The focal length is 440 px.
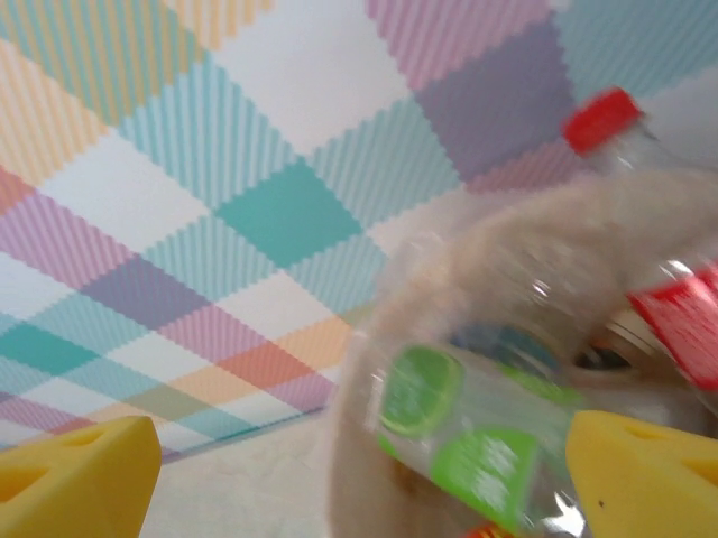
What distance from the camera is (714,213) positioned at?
0.187m

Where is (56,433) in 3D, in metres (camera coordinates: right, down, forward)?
(-0.451, 0.247, 0.662)

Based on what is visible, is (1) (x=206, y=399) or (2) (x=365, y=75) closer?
(2) (x=365, y=75)

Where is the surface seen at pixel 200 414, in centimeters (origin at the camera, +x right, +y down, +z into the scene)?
(-22.1, 20.7, 63.3)

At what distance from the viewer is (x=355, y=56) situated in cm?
25.7

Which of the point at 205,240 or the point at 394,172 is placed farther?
the point at 205,240

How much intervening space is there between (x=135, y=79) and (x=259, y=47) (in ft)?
0.256

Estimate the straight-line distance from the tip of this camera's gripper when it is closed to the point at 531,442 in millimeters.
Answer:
97

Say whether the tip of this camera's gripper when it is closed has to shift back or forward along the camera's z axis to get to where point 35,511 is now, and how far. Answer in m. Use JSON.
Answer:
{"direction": "back", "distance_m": 0.033}

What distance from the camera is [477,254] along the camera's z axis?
241mm

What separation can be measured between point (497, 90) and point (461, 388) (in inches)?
7.64

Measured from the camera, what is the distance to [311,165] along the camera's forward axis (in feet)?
1.031

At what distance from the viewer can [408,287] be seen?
24.8cm

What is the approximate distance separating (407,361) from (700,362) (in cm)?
11.8

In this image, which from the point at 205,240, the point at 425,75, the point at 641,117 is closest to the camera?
the point at 641,117

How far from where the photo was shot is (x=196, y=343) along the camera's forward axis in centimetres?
48.8

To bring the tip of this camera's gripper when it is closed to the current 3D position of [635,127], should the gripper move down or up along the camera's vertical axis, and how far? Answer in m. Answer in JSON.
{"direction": "up", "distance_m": 0.097}

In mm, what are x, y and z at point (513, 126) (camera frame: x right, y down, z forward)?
(109, -99, 299)

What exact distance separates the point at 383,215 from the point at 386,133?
76mm

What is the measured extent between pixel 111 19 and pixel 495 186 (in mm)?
270

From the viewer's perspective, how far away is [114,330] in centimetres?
46.0

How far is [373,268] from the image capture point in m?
0.405

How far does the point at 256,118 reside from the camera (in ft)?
0.932

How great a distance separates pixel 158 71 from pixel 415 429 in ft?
0.800

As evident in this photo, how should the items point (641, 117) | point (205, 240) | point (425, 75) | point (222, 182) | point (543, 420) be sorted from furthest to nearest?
point (205, 240), point (222, 182), point (425, 75), point (641, 117), point (543, 420)

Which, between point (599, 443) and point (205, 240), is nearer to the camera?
point (599, 443)

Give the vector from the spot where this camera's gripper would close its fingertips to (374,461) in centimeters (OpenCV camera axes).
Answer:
(1.0, 7.3, 15.7)
